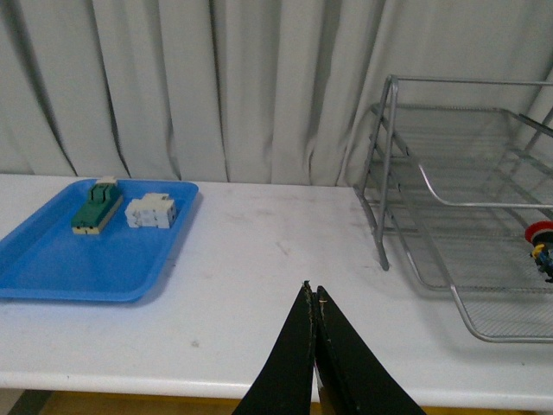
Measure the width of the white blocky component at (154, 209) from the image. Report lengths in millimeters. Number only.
86
